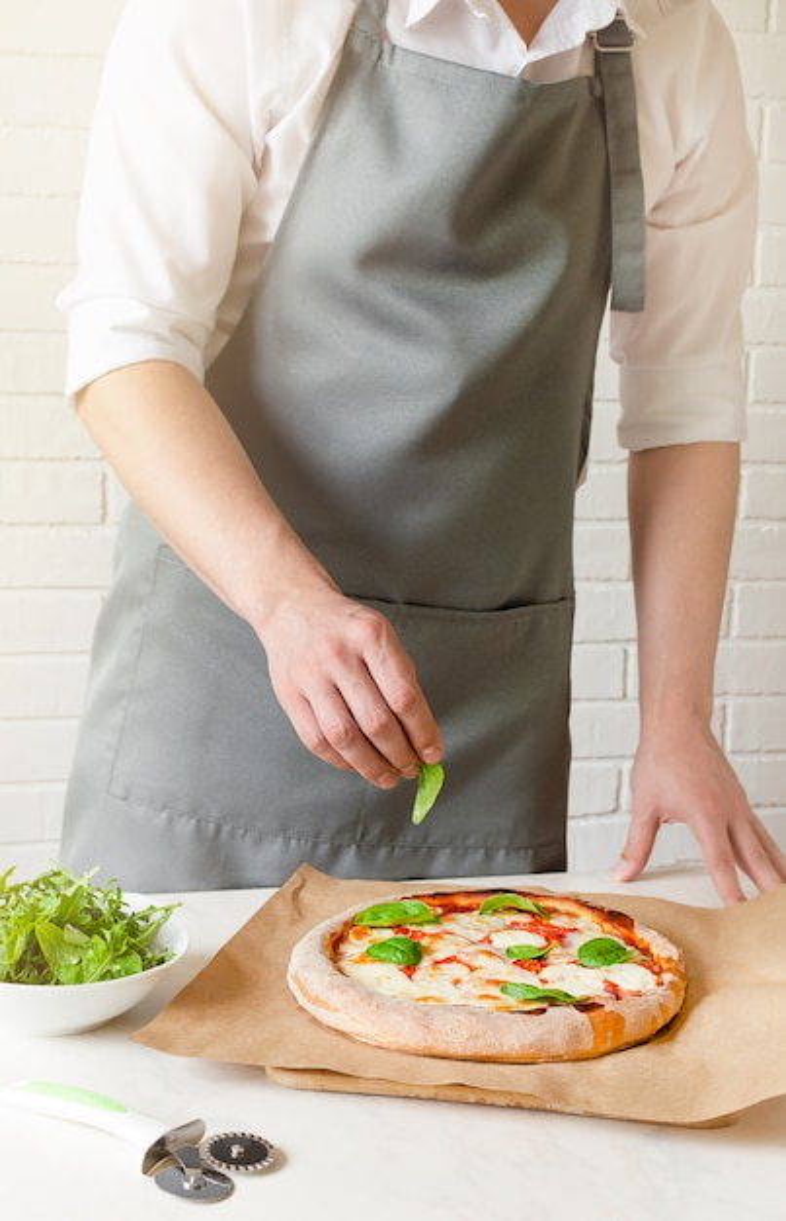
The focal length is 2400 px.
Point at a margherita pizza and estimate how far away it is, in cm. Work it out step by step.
Pixel: (488, 976)
Opposite edges: (289, 968), (683, 984)
Size in pixels = √((683 − 289)² + (984 − 968)²) = 394 px
Actual size ≈ 28.1 cm
Distance from the camera = focal length × actual size / size in pixels = 2400 × 28.1 / 394 = 171.2 cm
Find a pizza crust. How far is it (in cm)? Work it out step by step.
Pixel: (482, 1023)
Opposite edges: (295, 995), (673, 1015)
Size in pixels = √((673 − 295)² + (1015 − 995)²) = 379 px
Actual size ≈ 25.4 cm
Distance from the camera = focal length × actual size / size in pixels = 2400 × 25.4 / 379 = 160.8 cm
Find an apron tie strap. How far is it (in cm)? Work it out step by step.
Pixel: (621, 160)
Opposite edges: (617, 16), (632, 313)
Size in pixels = √((632 − 617)² + (313 − 16)²) = 297 px
Actual size ≈ 26.9 cm
Distance from the camera = focal length × actual size / size in pixels = 2400 × 26.9 / 297 = 217.4 cm
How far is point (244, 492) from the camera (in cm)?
184.9
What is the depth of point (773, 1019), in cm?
165.8
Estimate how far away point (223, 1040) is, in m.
1.612
